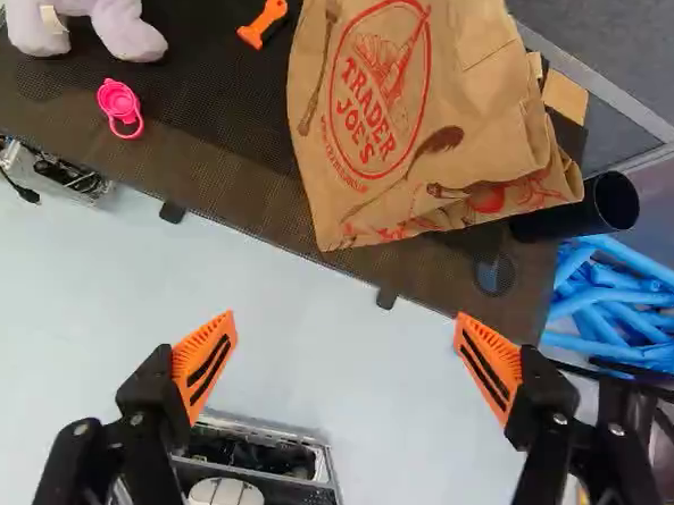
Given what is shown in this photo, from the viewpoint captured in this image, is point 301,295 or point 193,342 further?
point 301,295

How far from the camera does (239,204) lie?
0.45 meters

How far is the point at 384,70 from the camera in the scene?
0.30m

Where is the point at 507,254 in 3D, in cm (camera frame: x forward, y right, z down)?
(50.7, 32.8, 0.5)

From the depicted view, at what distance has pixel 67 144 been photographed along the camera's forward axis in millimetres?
422

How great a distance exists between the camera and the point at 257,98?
477 millimetres

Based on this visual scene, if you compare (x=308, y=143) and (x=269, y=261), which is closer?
(x=308, y=143)

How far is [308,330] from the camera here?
104.6 centimetres

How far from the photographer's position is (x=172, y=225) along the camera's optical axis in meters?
1.04

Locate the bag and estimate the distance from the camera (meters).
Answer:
(405, 115), 0.282 meters

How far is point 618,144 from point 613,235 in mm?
532

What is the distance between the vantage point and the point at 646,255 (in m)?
1.06

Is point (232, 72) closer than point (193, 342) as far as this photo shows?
No

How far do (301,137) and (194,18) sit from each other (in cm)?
29.8

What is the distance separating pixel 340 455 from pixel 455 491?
0.50m

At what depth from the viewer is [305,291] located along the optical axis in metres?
1.07

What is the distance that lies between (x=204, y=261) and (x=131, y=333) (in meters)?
0.35

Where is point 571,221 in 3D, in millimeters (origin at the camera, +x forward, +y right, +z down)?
(397, 357, -47)
